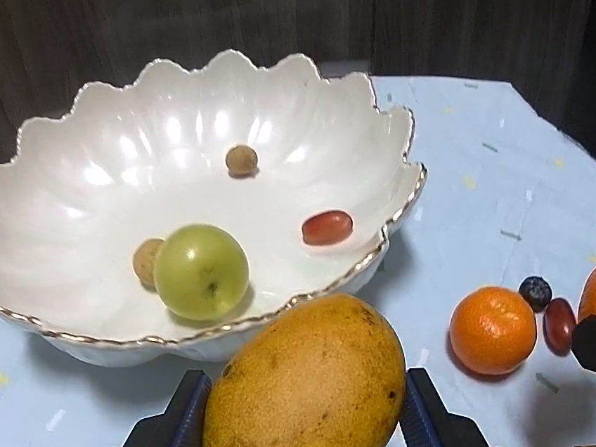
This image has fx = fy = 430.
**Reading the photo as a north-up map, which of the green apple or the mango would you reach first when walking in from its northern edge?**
The green apple.

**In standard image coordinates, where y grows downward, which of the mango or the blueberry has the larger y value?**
The mango.

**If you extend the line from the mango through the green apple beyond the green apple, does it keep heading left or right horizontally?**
Left.

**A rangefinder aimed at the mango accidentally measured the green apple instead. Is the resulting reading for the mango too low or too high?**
Too high.

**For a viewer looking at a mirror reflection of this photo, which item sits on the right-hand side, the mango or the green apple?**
The green apple.

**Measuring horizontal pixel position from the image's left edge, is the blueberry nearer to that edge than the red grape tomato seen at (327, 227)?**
No.

